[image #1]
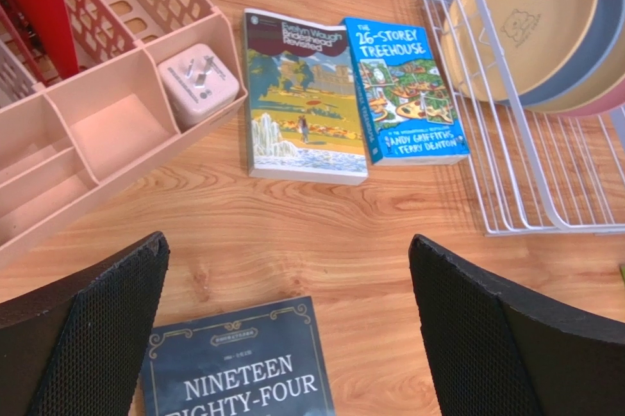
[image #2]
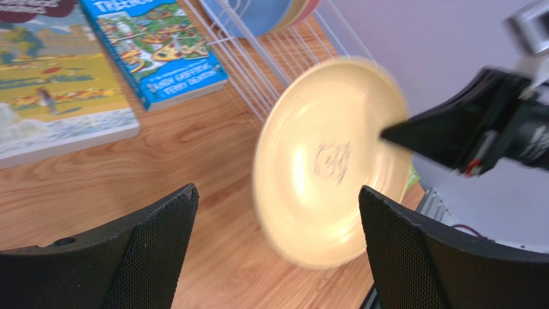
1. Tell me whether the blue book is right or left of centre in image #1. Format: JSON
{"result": "right"}
